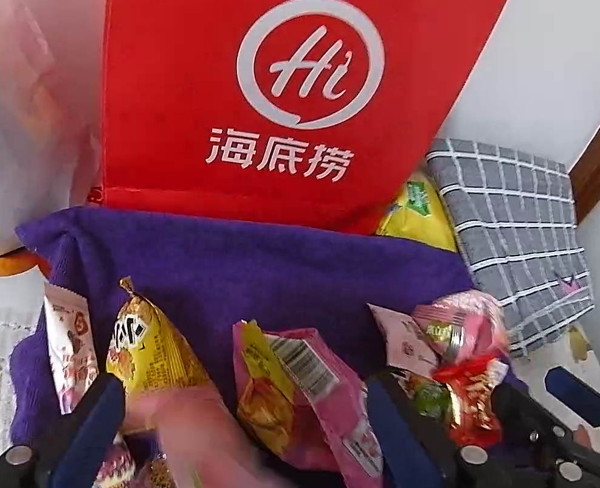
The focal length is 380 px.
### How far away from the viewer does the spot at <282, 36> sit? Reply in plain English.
About 175 mm.

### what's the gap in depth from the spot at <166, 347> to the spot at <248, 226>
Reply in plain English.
Around 97 mm, I think.

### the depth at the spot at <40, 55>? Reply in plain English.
Roughly 171 mm from the viewpoint.

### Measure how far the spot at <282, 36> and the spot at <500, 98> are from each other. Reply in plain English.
The distance is about 341 mm.

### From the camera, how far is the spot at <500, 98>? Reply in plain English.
389 mm.

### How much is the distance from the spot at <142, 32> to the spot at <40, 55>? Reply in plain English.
About 86 mm apart.

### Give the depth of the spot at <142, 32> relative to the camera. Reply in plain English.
It's about 153 mm away.

